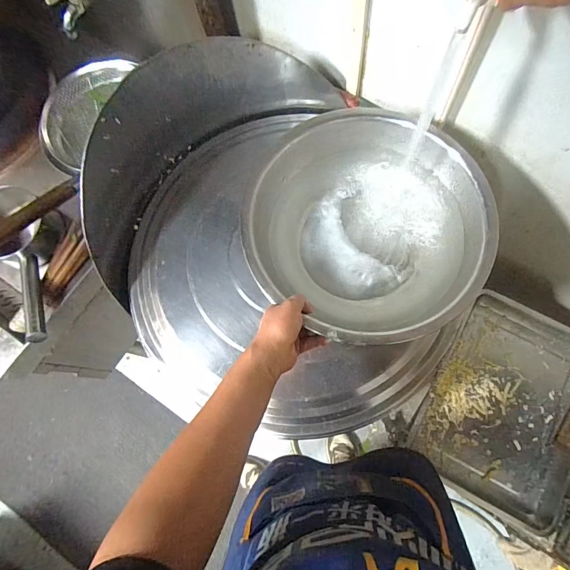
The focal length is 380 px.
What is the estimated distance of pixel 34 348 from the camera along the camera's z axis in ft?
2.686

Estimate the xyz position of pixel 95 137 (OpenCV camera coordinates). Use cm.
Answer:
(-29.1, -22.9, 62.9)

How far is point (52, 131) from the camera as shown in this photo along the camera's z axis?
94.1 cm

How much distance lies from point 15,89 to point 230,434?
1.055 meters

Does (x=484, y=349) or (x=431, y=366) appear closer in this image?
(x=431, y=366)

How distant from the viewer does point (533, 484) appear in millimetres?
804

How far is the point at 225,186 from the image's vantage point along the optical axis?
0.774 metres

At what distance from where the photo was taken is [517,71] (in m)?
0.546

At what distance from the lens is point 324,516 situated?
424 mm

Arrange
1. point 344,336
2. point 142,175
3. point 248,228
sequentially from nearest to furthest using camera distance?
point 344,336 → point 248,228 → point 142,175

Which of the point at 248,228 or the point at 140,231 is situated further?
the point at 140,231

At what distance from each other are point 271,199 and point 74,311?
51.6 cm

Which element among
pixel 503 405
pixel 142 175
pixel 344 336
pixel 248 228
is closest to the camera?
pixel 344 336

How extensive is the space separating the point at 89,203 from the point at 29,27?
0.669 metres

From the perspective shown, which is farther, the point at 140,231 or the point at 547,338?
the point at 547,338

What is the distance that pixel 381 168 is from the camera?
0.682 meters

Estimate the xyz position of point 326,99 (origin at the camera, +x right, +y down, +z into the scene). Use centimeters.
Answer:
(8.7, -37.2, 77.7)

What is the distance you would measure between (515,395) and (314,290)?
1.977 ft

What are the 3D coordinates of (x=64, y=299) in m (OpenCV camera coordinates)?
(-0.447, 0.031, 0.818)

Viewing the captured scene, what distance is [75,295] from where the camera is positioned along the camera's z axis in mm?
834

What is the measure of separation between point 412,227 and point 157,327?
1.578 ft

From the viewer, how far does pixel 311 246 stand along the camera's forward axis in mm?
681

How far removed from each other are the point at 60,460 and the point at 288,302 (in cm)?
152.4
